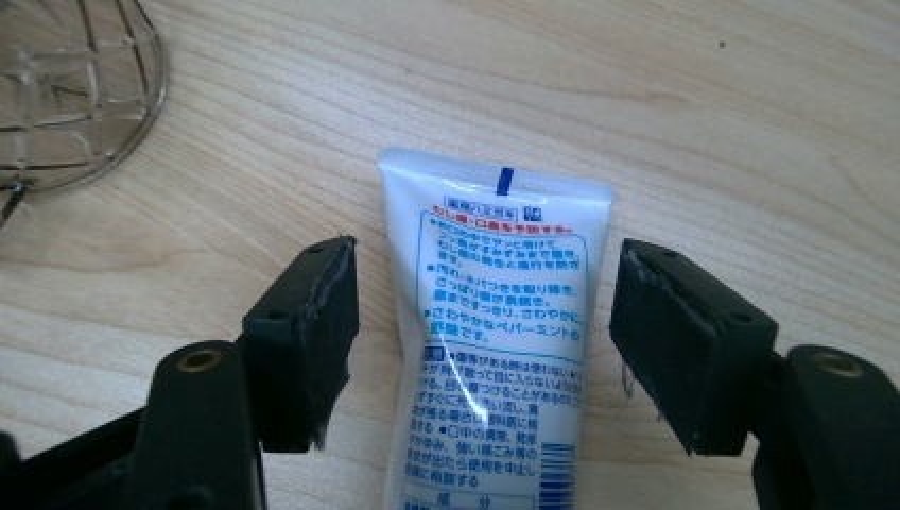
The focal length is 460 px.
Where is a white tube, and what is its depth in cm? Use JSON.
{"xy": [489, 351], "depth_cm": 9.3}
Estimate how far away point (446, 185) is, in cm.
11.1
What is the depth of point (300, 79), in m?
0.137
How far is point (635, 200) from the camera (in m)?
0.130
